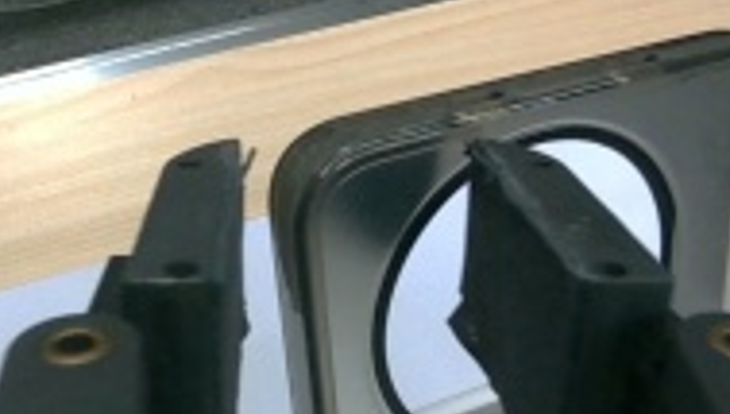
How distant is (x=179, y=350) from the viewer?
0.251 feet

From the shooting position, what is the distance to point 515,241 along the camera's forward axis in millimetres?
85

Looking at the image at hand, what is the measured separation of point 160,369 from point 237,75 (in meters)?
0.275

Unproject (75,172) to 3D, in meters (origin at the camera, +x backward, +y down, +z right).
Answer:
(-0.300, -0.013, -0.107)

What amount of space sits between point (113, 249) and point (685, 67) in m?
0.210

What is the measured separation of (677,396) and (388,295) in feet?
0.104

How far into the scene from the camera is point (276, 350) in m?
0.243

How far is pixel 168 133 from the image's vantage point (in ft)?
1.038

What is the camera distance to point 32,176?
0.295 metres

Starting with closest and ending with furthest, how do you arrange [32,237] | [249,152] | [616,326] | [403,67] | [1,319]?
[616,326]
[1,319]
[32,237]
[249,152]
[403,67]

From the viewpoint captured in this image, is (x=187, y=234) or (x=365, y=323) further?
(x=365, y=323)

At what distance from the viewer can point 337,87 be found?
0.343 meters

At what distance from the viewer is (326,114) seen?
332mm

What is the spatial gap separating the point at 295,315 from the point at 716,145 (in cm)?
6.8

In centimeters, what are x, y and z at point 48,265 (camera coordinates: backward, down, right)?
(-27.4, 2.0, -10.6)

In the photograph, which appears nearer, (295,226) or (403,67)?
(295,226)

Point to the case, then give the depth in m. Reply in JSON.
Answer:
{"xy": [728, 191], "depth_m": 0.126}

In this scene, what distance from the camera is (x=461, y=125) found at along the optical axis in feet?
0.300
